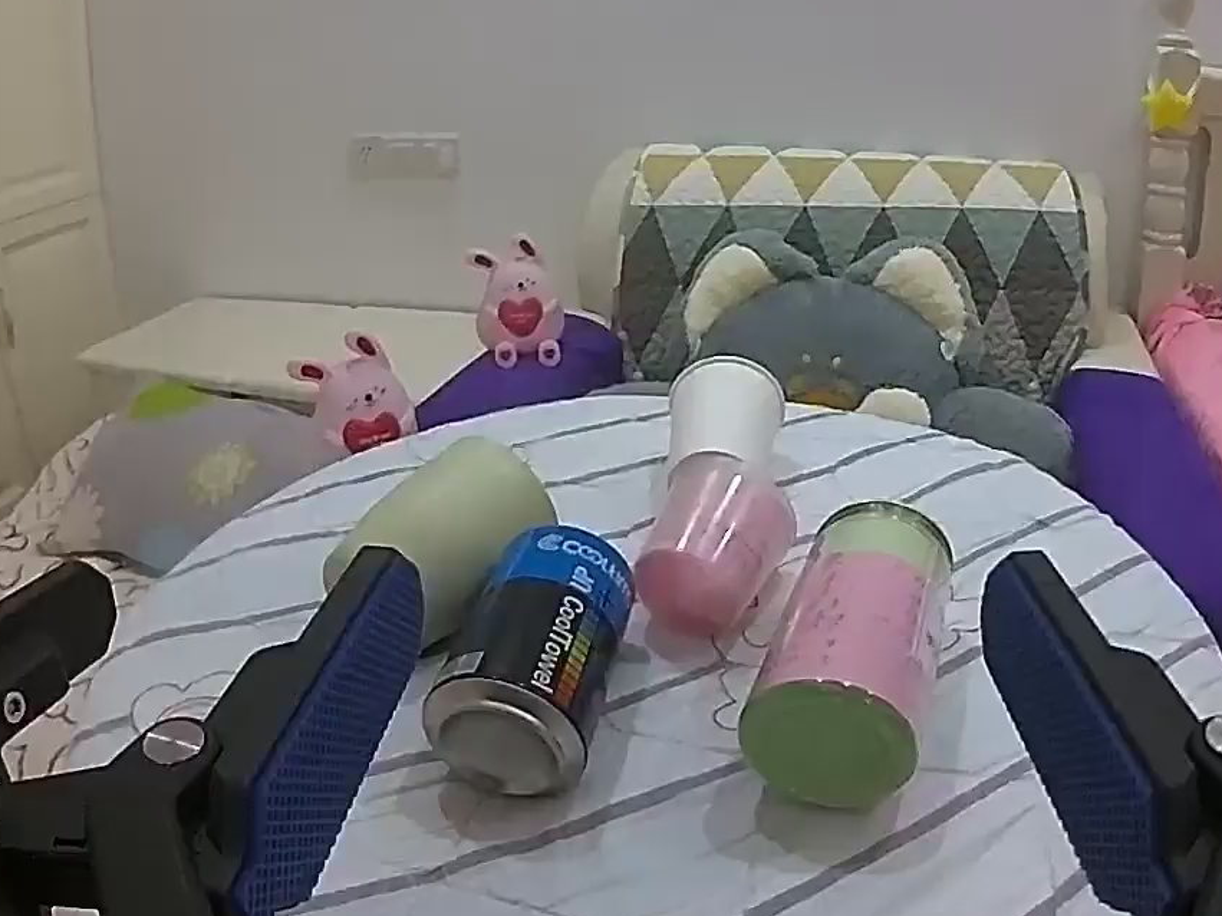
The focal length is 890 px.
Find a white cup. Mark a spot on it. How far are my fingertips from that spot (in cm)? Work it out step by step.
Where the fingertips would meet: pixel (706, 577), depth ≈ 12.9 cm
White cup: pixel (725, 402), depth ≈ 51.9 cm
Ahead = object depth − fingertip depth = 51.9 − 12.9 = 39.0 cm
Right of the fingertips ≈ 1.5 cm
Down from the fingertips ≈ 0.4 cm
Total distance = √(ahead² + right² + down²) = √(39.0² + 1.5² + 0.4²) = 39.0 cm
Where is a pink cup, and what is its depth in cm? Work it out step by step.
Pixel: (725, 526)
Edges: (668, 625), (751, 470)
Apparent size = √((751 − 668)² + (625 − 470)²) = 176 px
Real size ≈ 8.6 cm
Depth = focal length × real size / apparent size = 890 × 8.6 / 176 = 43.5 cm
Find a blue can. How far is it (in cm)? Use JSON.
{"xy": [510, 714], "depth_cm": 28.7}
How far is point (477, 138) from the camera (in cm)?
149.1
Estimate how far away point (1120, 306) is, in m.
1.278
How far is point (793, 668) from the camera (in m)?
0.292
